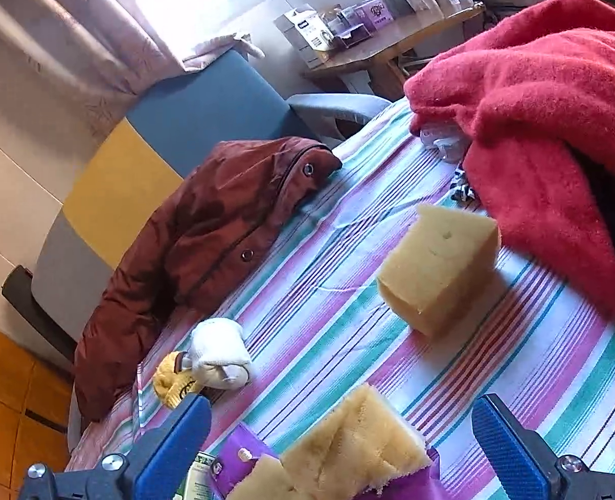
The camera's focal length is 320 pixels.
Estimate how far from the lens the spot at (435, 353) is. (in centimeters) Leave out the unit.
18.1
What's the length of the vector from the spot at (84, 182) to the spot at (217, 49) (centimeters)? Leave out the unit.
56.8
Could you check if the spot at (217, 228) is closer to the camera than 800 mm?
yes
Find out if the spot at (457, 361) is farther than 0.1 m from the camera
yes
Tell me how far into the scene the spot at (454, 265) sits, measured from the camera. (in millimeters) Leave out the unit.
163
